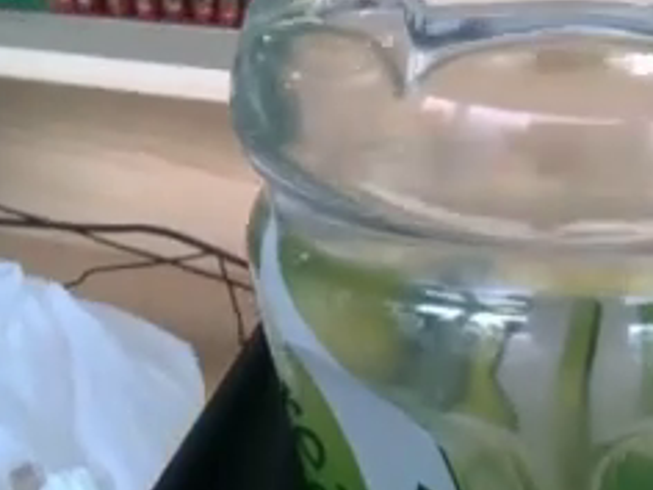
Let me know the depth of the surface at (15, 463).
The camera is 405 mm from the surface at (15, 463).
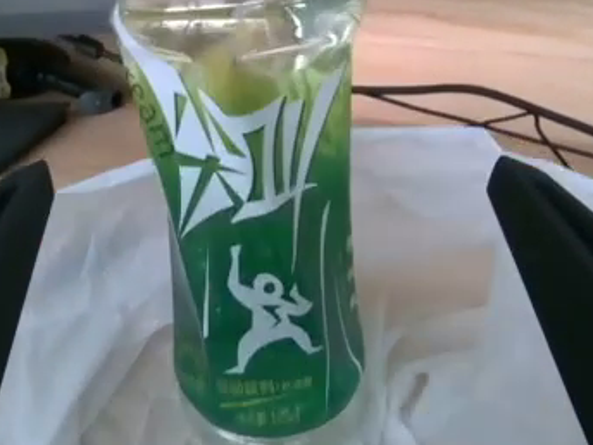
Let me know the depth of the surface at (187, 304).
The camera is 164 mm from the surface at (187, 304).
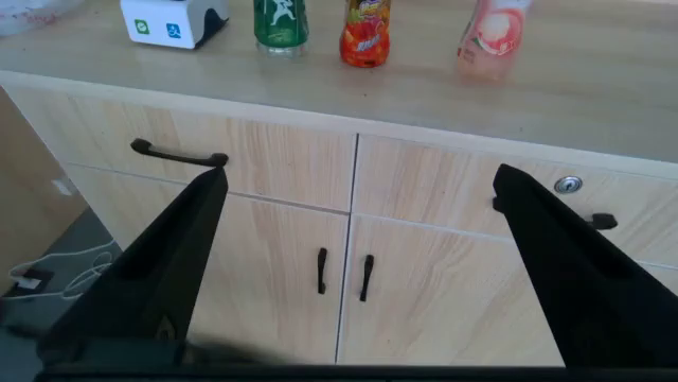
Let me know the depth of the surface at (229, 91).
The camera is 379 mm from the surface at (229, 91).
